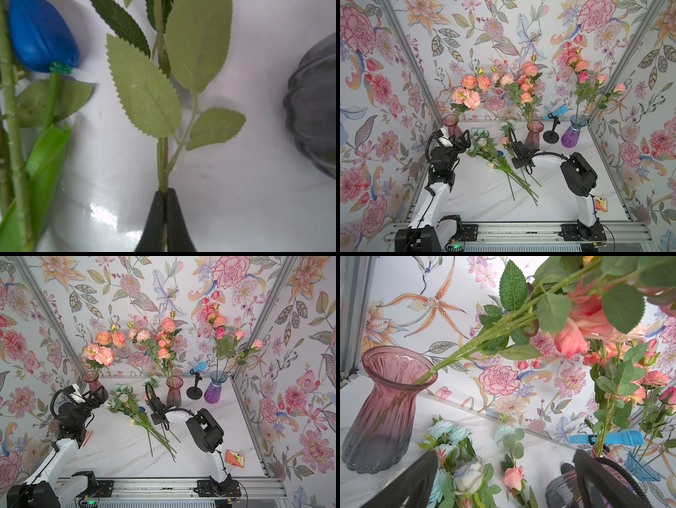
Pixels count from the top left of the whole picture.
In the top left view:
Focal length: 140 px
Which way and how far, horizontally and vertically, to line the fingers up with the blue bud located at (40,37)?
left: 6.7 cm / up: 9.2 cm
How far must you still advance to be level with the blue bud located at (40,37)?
approximately 2.4 cm
